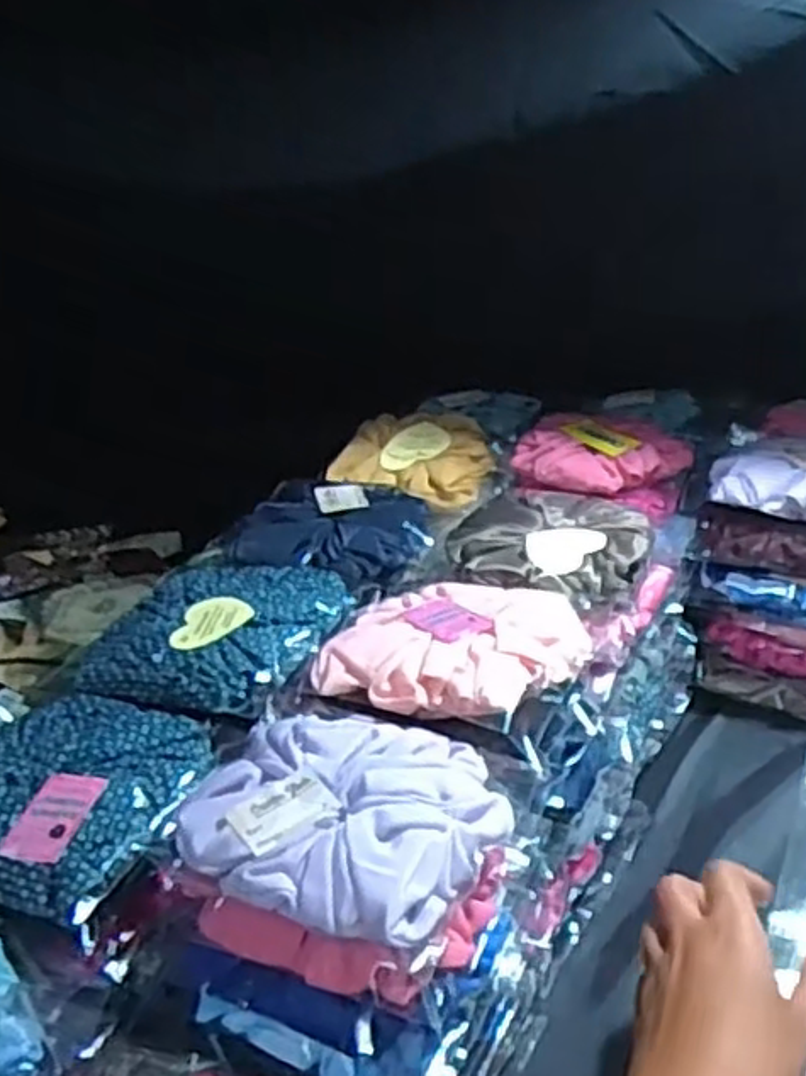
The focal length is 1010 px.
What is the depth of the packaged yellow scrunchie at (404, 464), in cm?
74.8
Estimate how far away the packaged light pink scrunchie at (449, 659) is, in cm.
51.2
